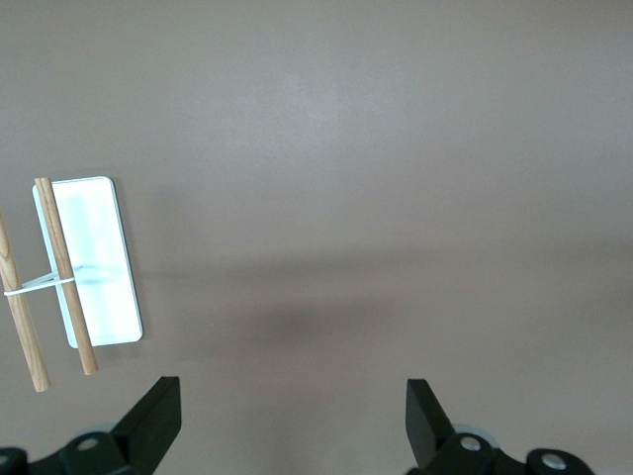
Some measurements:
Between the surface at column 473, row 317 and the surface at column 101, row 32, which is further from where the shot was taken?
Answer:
the surface at column 473, row 317
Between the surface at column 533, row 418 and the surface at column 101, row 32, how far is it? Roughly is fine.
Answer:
83 cm
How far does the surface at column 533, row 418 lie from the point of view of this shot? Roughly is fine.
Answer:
60 cm
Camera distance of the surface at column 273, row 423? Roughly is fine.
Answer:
59 cm
